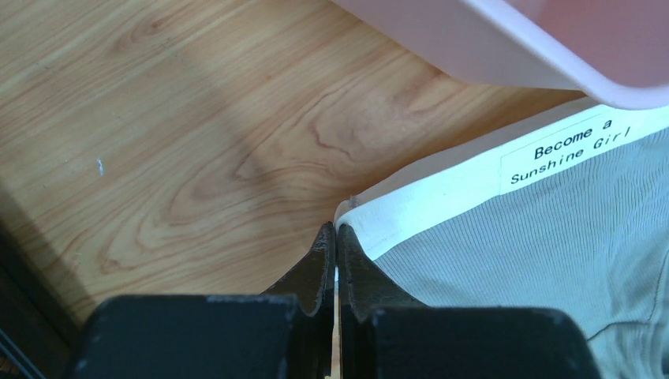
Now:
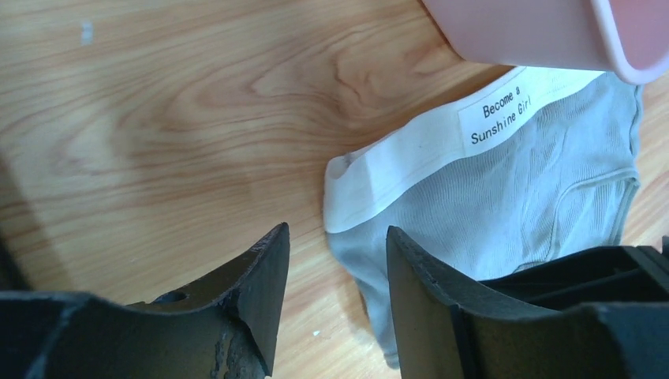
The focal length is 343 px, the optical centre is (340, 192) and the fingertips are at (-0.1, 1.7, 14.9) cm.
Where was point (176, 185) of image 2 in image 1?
[193, 267]
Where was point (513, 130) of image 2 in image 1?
[570, 165]
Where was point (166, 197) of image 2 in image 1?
[187, 278]
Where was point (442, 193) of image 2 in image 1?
[470, 236]
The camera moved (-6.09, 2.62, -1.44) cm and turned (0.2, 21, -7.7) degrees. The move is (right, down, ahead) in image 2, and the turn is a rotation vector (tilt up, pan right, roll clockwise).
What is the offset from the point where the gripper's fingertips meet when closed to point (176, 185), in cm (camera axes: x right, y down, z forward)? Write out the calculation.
In image 1: (193, 267)
Lens distortion: small
Without the rotation = (193, 267) rotated by (-0.2, -21, 7.7) degrees = (-6, 254)
Disparity in x = -6 - 176 = -182 px
Pixels from centre = -6 - 340 = -346 px
Depth = (focal length · move right - pixels from centre · move ahead) / disparity = (343 · (-6.09) - (-346) · (-1.44)) / (-182) = (-2088.87 - 498.24) / (-182) = -2587.11 / (-182) = 14.2 cm
Right of the camera = (x - centre x) · depth / focal length = (176 - 340) · 14.2 / 343 = -6.8 cm
Down from the camera = (y - centre y) · depth / focal length = (185 - 192) · 14.2 / 343 = -0.3 cm
From the fingertips = (right, down, depth) - fingertips = (-6.8, -0.3, 14.2) - (-0.1, 1.7, 14.9) = (-6.7, -2.0, -0.7) cm
If I closed now, would that point be between the fingertips? no
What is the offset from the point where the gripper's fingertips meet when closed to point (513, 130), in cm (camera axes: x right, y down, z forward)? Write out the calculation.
In image 1: (570, 165)
Lens distortion: small
Without the rotation = (570, 165) rotated by (-0.2, -21, 7.7) degrees = (420, 189)
Disparity in x = 420 - 513 = -93 px
Pixels from centre = 420 - 340 = 80 px
Depth = (focal length · move right - pixels from centre · move ahead) / disparity = (343 · (-6.09) - 80 · (-1.44)) / (-93) = (-2088.87 - (-115.2)) / (-93) = -1973.67 / (-93) = 21.2 cm
Right of the camera = (x - centre x) · depth / focal length = (513 - 340) · 21.2 / 343 = 10.7 cm
Down from the camera = (y - centre y) · depth / focal length = (130 - 192) · 21.2 / 343 = -3.8 cm
From the fingertips = (right, down, depth) - fingertips = (10.7, -3.8, 21.2) - (-0.1, 1.7, 14.9) = (10.8, -5.5, 6.3) cm
If I closed now, would that point be between the fingertips? no
